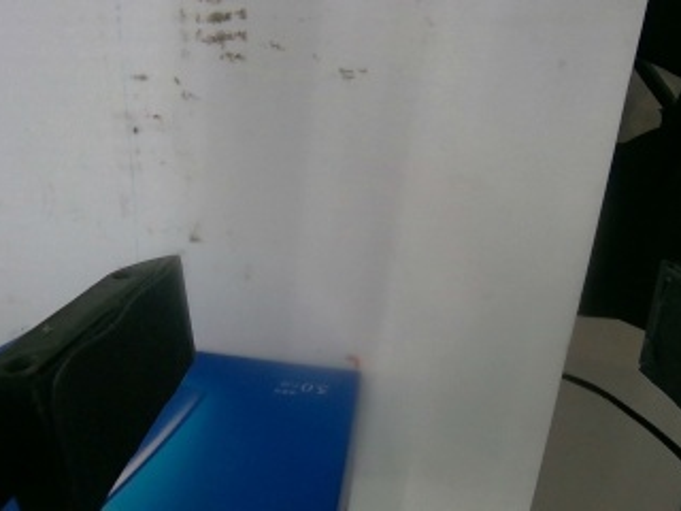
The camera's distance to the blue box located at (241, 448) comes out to 245 millimeters.
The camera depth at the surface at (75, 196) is 315 millimeters.
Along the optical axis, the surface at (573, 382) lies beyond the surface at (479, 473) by 677 millimeters.
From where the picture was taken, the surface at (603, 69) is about 253 millimeters away.
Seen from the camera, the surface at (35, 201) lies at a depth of 320 millimeters.
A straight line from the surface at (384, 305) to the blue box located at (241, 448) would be 124 millimeters long.
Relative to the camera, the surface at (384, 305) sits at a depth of 310 millimeters.
